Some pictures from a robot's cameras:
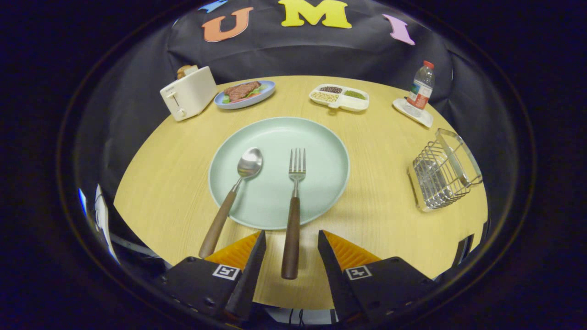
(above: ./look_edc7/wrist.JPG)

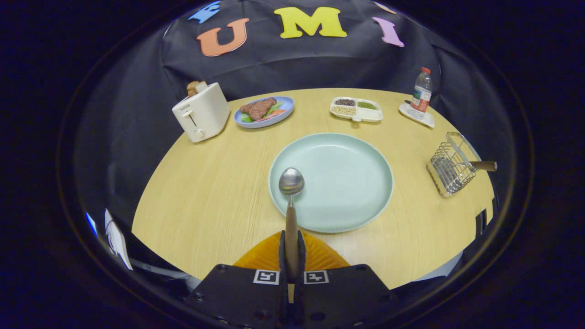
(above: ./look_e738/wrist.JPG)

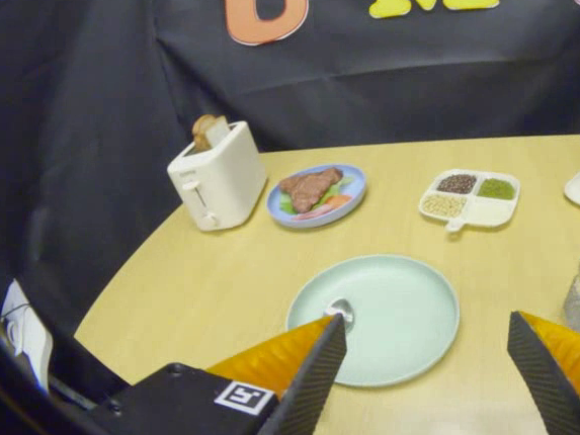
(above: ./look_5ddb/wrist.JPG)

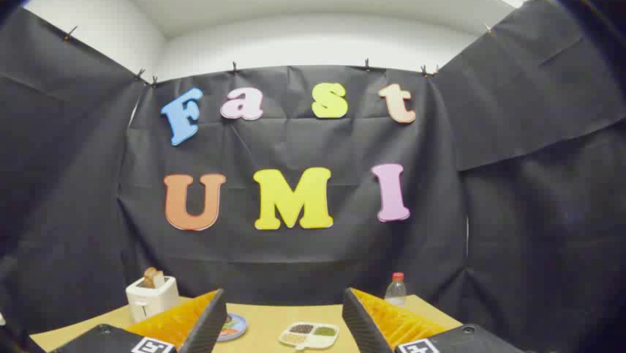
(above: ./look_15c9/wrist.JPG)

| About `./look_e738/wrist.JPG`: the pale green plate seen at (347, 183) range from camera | 24.1 cm |
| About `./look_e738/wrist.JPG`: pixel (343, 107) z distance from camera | 41.1 cm |
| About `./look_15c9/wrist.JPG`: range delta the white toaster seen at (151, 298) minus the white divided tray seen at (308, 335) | -9.5 cm |
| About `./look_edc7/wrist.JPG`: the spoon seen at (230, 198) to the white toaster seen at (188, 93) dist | 38.9 cm |
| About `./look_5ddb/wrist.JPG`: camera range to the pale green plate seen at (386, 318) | 36.9 cm |
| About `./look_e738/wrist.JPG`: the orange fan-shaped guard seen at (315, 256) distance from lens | 9.0 cm |
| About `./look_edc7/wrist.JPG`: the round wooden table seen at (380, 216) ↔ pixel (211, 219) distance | 24.2 cm |
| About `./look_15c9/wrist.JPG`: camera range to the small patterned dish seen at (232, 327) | 55.4 cm |
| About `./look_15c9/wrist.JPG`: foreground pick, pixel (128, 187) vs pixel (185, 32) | pixel (128, 187) |
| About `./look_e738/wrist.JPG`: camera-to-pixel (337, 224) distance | 18.9 cm |
